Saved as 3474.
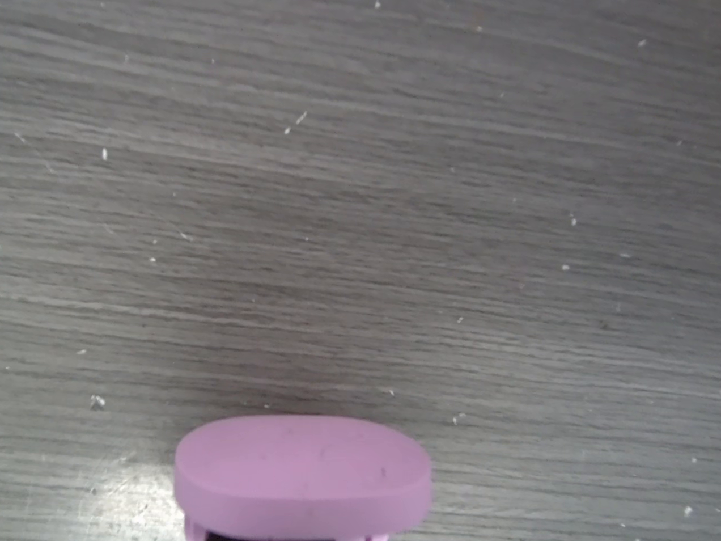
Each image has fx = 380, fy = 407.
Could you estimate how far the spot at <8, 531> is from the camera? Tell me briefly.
The depth is 3.6 in.
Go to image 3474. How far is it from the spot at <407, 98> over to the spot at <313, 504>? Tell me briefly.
Somewhere around 4.4 in.
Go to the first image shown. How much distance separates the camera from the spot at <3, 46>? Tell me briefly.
3.6 in or so.
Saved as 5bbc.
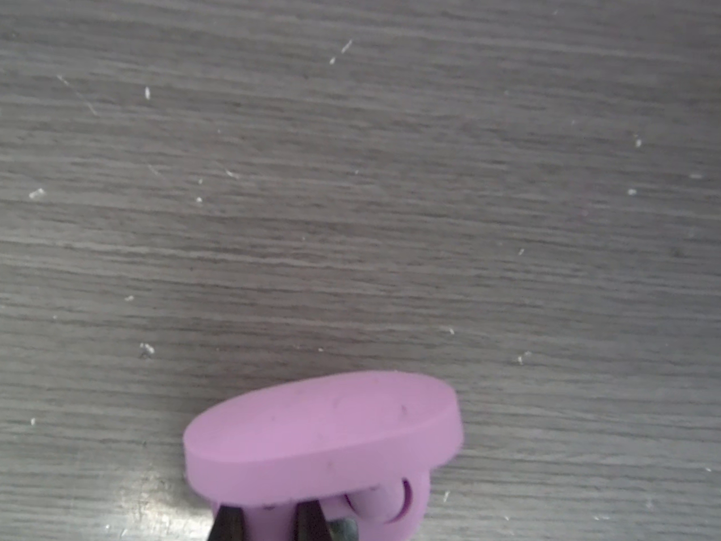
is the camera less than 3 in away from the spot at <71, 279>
No
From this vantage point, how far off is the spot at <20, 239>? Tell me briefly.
That's 3.6 in.
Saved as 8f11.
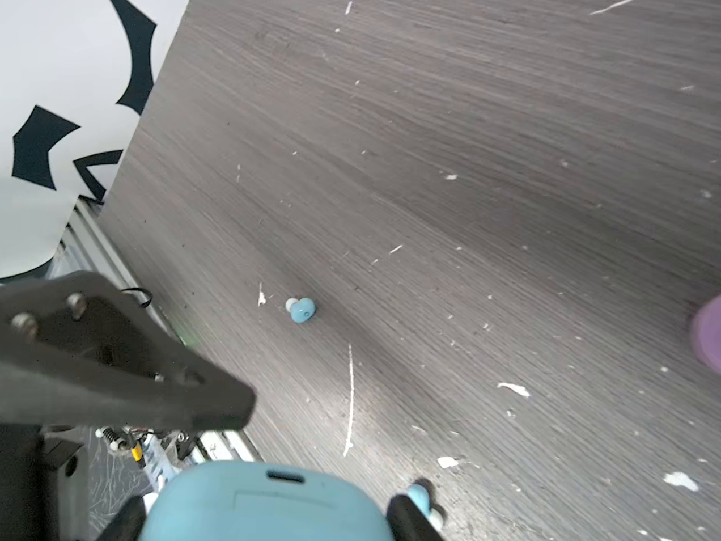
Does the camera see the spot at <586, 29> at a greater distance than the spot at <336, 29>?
No
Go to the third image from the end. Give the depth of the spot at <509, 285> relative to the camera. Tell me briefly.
Roughly 5.5 in from the viewpoint.
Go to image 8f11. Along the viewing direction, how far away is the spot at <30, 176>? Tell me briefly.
Roughly 17.5 in.
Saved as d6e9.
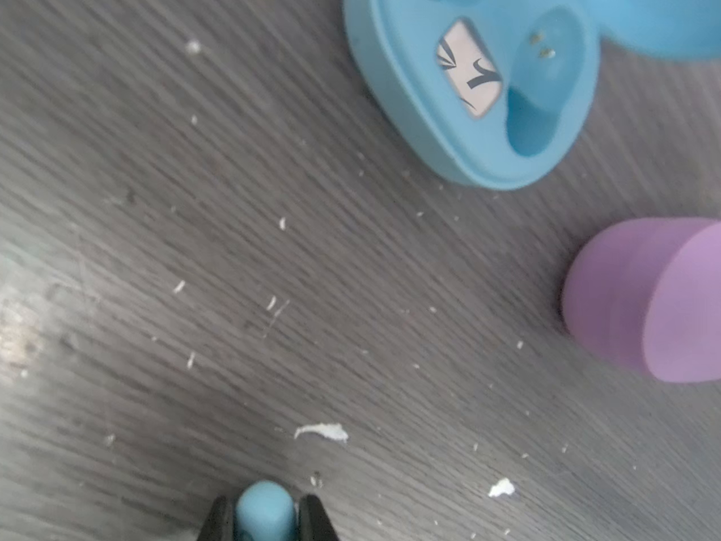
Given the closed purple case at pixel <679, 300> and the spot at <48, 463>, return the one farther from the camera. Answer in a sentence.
The closed purple case at pixel <679, 300> is the farther one.
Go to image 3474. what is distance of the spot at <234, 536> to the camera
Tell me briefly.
It's 2.7 in away.
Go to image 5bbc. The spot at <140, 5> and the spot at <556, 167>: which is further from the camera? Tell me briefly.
The spot at <556, 167> is further away.
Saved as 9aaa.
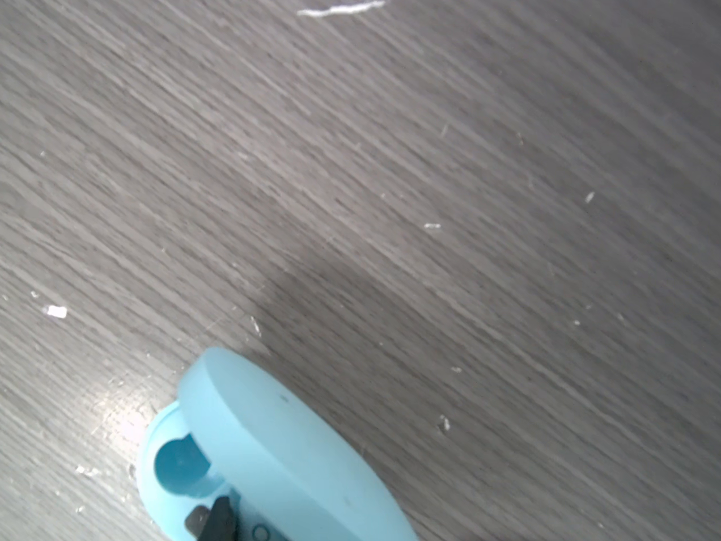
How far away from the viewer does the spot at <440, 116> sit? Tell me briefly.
That's 4.5 in.
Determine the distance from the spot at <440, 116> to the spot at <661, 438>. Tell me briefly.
Around 4.1 in, point to point.
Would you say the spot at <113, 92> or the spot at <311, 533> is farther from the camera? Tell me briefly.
The spot at <113, 92> is farther.
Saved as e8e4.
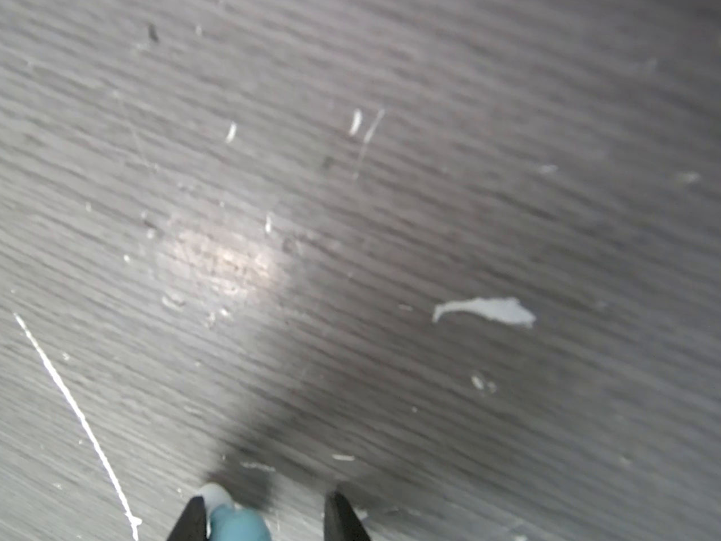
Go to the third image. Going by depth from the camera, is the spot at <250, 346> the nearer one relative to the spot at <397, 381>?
No
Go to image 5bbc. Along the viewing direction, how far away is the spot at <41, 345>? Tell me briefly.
Depth: 3.7 in.
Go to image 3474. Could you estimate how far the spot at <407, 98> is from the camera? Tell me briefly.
Roughly 5.1 in.
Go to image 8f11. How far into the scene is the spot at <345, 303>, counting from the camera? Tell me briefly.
It's 12.1 in away.
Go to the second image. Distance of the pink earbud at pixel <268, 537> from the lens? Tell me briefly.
Depth: 3.0 in.
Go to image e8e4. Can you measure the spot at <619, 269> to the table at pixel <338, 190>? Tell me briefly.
Somewhere around 1.8 in.
